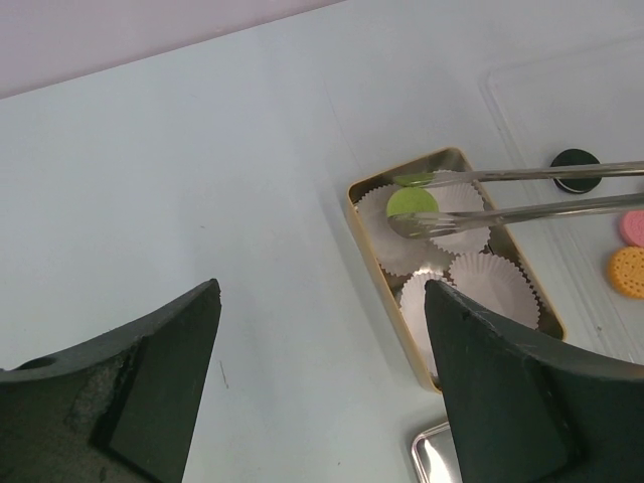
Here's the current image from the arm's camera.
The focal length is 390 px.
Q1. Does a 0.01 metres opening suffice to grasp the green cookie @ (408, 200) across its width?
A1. No.

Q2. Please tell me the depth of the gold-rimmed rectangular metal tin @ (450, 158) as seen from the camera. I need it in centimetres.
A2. Approx. 36.5 centimetres.

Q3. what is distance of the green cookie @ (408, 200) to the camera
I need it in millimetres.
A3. Approx. 361 millimetres.

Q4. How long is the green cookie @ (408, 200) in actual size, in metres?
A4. Approx. 0.042 metres.

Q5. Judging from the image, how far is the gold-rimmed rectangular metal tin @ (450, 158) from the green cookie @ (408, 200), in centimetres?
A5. Approx. 5.7 centimetres.

